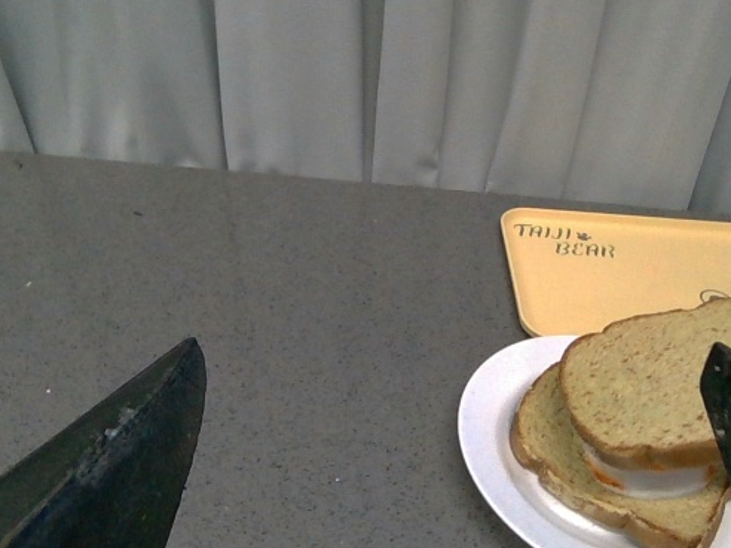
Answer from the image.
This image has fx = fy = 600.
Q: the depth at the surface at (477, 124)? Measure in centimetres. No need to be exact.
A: 69 centimeters.
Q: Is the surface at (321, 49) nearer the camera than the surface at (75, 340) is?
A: Nope.
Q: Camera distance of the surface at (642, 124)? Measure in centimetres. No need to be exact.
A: 66 centimeters.
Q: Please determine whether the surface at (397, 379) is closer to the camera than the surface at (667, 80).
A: Yep.
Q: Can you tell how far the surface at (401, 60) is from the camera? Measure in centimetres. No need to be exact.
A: 64 centimeters.
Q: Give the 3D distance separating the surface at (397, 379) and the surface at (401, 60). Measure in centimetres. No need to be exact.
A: 36 centimeters.
